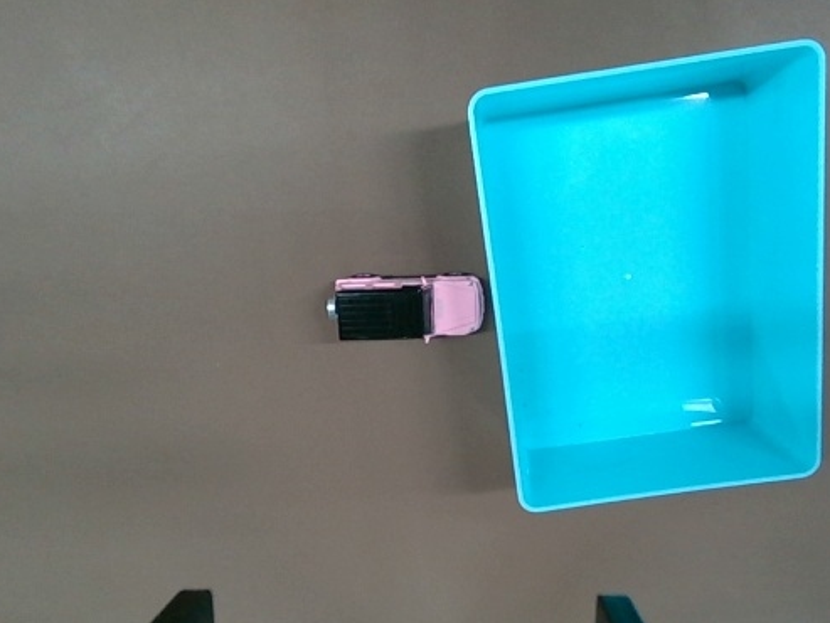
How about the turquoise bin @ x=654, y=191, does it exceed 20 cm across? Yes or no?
Yes
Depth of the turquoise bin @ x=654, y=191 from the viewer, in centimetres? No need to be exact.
Roughly 55 cm
